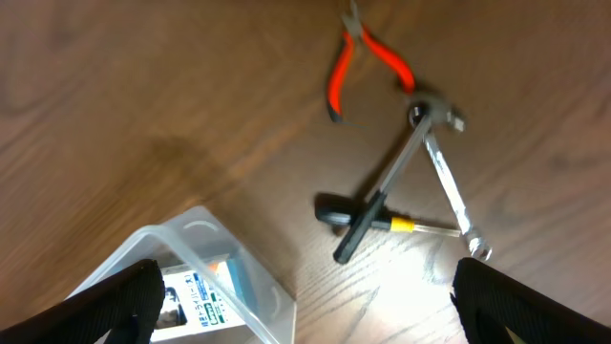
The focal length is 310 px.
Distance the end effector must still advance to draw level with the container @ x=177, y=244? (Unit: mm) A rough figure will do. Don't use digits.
One hundred twenty-nine millimetres.

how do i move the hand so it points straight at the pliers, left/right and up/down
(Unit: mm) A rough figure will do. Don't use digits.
Fifty millimetres to the right, then sixty-eight millimetres up.

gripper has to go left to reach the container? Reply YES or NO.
YES.

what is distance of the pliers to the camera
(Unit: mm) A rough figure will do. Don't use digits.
Two hundred eighty-nine millimetres.

